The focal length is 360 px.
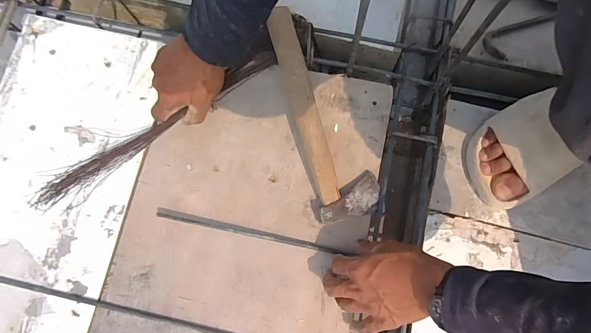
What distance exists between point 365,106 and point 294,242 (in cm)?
23.0

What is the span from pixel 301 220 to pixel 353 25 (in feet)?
1.110

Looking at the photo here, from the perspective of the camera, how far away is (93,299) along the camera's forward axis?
1.691ft

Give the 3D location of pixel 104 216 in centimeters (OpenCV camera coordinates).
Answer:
(-28.3, 7.5, 54.1)

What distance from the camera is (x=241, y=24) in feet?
1.254

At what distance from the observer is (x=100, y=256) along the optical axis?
0.530 meters

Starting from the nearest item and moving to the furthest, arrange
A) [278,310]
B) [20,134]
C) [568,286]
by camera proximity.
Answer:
[568,286]
[278,310]
[20,134]

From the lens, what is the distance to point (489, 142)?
0.523 m

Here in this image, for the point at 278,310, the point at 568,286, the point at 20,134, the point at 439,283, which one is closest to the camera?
the point at 568,286

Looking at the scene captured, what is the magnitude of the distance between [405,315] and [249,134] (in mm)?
329

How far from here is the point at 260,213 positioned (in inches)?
20.99

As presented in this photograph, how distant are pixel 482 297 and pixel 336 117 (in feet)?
1.040

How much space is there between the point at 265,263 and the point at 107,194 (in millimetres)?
260

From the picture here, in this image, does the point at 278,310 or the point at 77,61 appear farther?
the point at 77,61

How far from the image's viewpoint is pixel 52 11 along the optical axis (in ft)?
1.999

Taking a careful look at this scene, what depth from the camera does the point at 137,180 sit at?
1.805ft

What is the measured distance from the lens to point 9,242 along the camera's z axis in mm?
540

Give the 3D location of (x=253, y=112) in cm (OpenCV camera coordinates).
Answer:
(-6.5, -8.3, 56.4)

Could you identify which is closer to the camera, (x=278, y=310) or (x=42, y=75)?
(x=278, y=310)

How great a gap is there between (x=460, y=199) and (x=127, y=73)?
0.552 meters

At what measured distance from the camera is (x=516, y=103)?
0.516 m

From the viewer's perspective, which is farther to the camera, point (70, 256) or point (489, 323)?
point (70, 256)

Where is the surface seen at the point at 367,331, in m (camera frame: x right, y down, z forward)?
(0.087, 0.199, 0.439)
